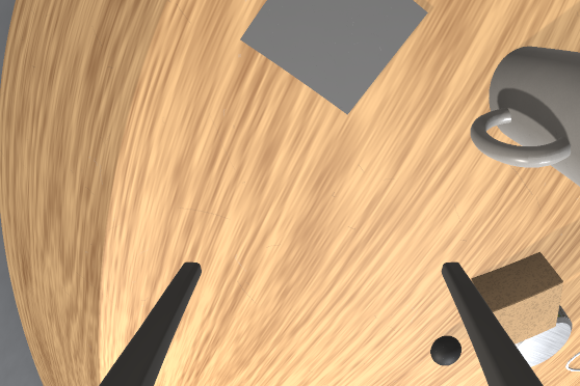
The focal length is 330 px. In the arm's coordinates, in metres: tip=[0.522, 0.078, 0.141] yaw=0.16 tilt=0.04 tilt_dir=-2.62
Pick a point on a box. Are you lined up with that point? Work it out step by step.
Box: at (523, 296)
Spot straight below the gripper: (328, 139)
Offset right in the image ≈ 0.165 m
Offset up in the image ≈ -0.117 m
Image right, in the arm's axes = (cos(yaw), sin(yaw)) = (cos(0.16), sin(0.16)) = (0.987, 0.159)
Image up, in the arm's axes = (-sin(yaw), cos(yaw)) = (-0.159, 0.987)
Move = offset right · image right + offset up · image up = 0.165 · (0.987, 0.159) + (-0.117) · (-0.159, 0.987) = (0.181, -0.089) m
New position = tip + move = (0.522, 0.078) + (0.181, -0.089) = (0.703, -0.011) m
Distance to move = √(0.181² + (-0.089)²) = 0.202 m
Lined up (within 0.02 m)? 0.202 ≥ 0.02, so no
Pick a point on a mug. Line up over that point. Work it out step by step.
Mug: at (574, 116)
Spot straight below the gripper: (328, 139)
Offset right in the image ≈ 0.116 m
Offset up in the image ≈ 0.044 m
Image right, in the arm's axes = (cos(yaw), sin(yaw)) = (cos(0.16), sin(0.16)) = (0.987, 0.159)
Image up, in the arm's axes = (-sin(yaw), cos(yaw)) = (-0.159, 0.987)
Move = offset right · image right + offset up · image up = 0.116 · (0.987, 0.159) + 0.044 · (-0.159, 0.987) = (0.107, 0.062) m
New position = tip + move = (0.522, 0.078) + (0.107, 0.062) = (0.629, 0.140) m
Distance to move = √(0.107² + 0.062²) = 0.124 m
Lined up to begin with (within 0.02 m)? 0.124 ≥ 0.02, so no
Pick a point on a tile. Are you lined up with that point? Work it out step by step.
Tile: at (333, 23)
Spot straight below the gripper: (328, 139)
Offset right in the image ≈ 0.004 m
Offset up in the image ≈ 0.078 m
Image right, in the arm's axes = (cos(yaw), sin(yaw)) = (cos(0.16), sin(0.16)) = (0.987, 0.159)
Image up, in the arm's axes = (-sin(yaw), cos(yaw)) = (-0.159, 0.987)
Move = offset right · image right + offset up · image up = 0.004 · (0.987, 0.159) + 0.078 · (-0.159, 0.987) = (-0.008, 0.078) m
New position = tip + move = (0.522, 0.078) + (-0.008, 0.078) = (0.514, 0.156) m
Distance to move = √((-0.008)² + 0.078²) = 0.078 m
Lined up (within 0.02 m)? 0.078 ≥ 0.02, so no
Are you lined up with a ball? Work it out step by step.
Ball: at (446, 351)
Spot straight below the gripper: (328, 139)
Offset right in the image ≈ 0.119 m
Offset up in the image ≈ -0.204 m
Image right, in the arm's axes = (cos(yaw), sin(yaw)) = (cos(0.16), sin(0.16)) = (0.987, 0.159)
Image up, in the arm's axes = (-sin(yaw), cos(yaw)) = (-0.159, 0.987)
Move = offset right · image right + offset up · image up = 0.119 · (0.987, 0.159) + (-0.204) · (-0.159, 0.987) = (0.150, -0.182) m
New position = tip + move = (0.522, 0.078) + (0.150, -0.182) = (0.672, -0.104) m
Distance to move = √(0.150² + (-0.182)²) = 0.236 m
Lined up (within 0.02 m)? 0.236 ≥ 0.02, so no
